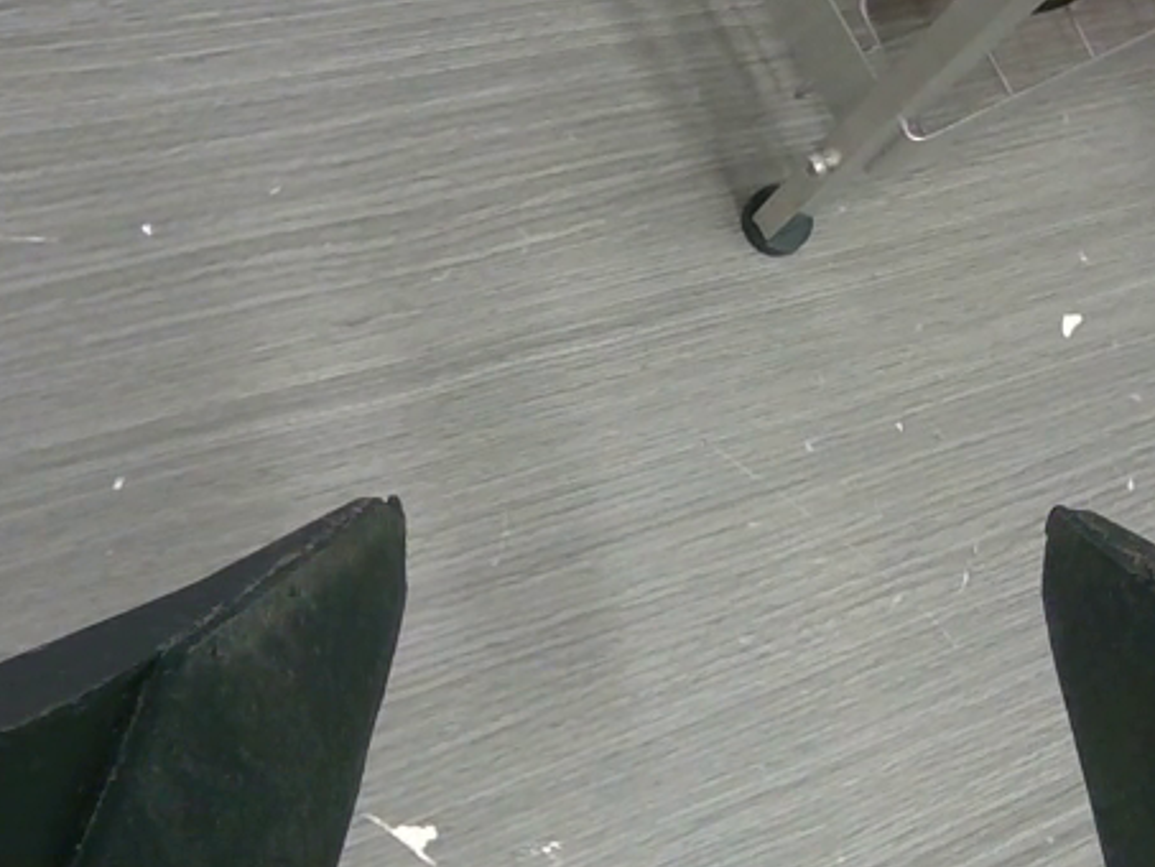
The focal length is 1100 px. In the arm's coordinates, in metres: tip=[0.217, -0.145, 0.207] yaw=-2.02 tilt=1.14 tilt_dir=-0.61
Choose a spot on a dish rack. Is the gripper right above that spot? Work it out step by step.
Dish rack: pixel (916, 59)
Where the gripper would land: (517, 599)
Offset right in the picture ~ 0.072 m
Offset up in the picture ~ 0.122 m
Picture right, in the arm's axes = (cos(yaw), sin(yaw)) = (cos(-2.02), sin(-2.02)) = (-0.434, -0.901)
Picture up, in the arm's axes = (-sin(yaw), cos(yaw)) = (0.901, -0.434)
Move = offset right * picture right + offset up * picture up = 0.072 * (-0.434, -0.901) + 0.122 * (0.901, -0.434) = (0.079, -0.118) m
New position = tip + move = (0.217, -0.145) + (0.079, -0.118) = (0.296, -0.263) m
Distance to move = sqrt(0.079**2 + (-0.118)**2) = 0.142 m
Lined up (within 0.02 m)? 0.142 >= 0.02, so no
